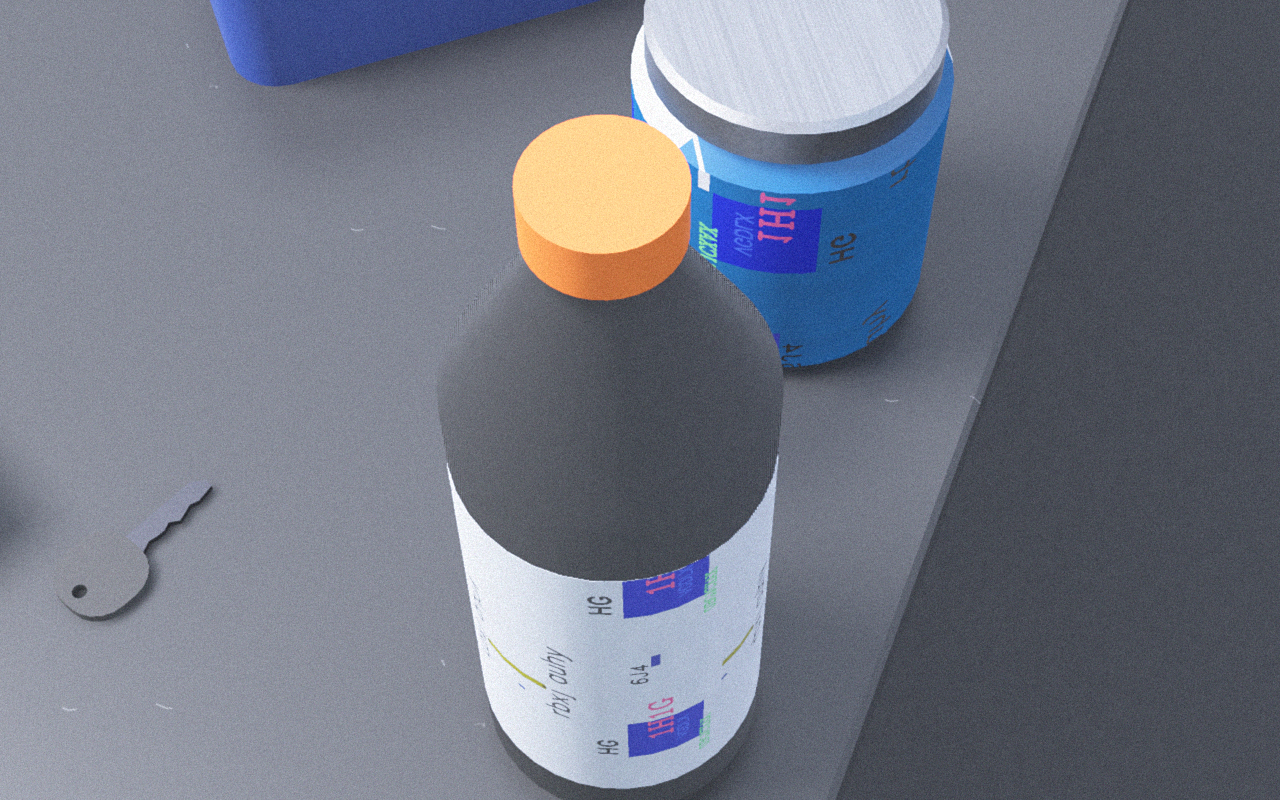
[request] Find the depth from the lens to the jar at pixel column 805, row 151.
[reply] The camera is 478 mm from the jar at pixel column 805, row 151.
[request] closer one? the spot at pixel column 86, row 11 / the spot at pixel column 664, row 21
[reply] I'd say the spot at pixel column 664, row 21.
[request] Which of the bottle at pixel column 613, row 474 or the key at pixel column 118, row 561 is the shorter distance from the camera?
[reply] the bottle
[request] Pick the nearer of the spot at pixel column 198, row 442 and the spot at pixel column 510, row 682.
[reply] the spot at pixel column 510, row 682
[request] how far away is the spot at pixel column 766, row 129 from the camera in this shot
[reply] It's roughly 474 mm from the lens.
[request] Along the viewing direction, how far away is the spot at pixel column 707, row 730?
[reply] Maybe 462 mm.
